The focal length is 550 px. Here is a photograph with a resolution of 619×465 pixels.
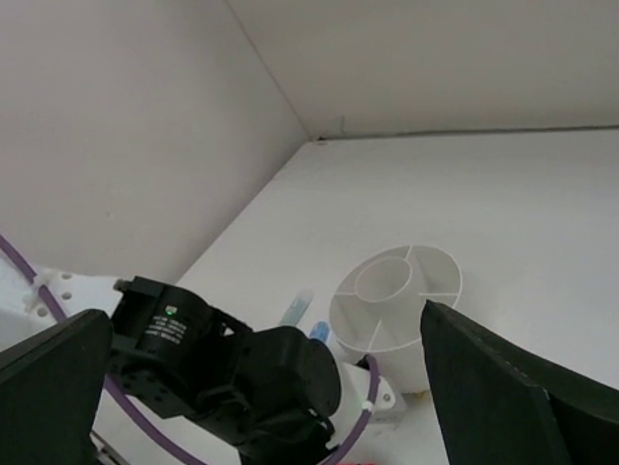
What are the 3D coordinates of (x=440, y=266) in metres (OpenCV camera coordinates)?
(0.138, 0.037, 0.581)

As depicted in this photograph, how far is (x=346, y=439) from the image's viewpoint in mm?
407

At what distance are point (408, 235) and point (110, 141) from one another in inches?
20.74

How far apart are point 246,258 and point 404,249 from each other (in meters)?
0.391

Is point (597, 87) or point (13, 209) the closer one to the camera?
point (597, 87)

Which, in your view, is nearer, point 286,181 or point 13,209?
point 13,209

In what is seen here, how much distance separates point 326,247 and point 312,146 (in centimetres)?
36.0

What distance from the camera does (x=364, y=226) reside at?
2.775 ft

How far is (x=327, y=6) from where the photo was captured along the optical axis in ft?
3.028

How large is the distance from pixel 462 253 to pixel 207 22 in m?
0.671

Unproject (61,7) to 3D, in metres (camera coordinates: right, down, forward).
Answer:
(-0.397, -0.359, 0.855)

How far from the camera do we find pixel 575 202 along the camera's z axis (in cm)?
67.8

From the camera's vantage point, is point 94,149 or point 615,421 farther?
point 94,149

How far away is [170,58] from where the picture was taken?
3.251ft

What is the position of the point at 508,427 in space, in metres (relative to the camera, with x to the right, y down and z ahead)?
(0.034, 0.033, 0.093)

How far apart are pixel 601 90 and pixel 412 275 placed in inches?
16.46

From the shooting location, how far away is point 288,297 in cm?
80.3

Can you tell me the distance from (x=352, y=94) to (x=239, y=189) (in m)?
0.293

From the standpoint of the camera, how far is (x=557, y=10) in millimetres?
700

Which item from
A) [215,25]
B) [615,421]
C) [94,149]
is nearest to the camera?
[615,421]

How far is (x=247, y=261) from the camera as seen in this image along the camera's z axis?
92.9cm

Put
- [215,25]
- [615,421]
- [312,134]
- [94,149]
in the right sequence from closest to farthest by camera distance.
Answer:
[615,421] → [94,149] → [215,25] → [312,134]

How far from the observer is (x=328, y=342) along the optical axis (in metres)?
0.694
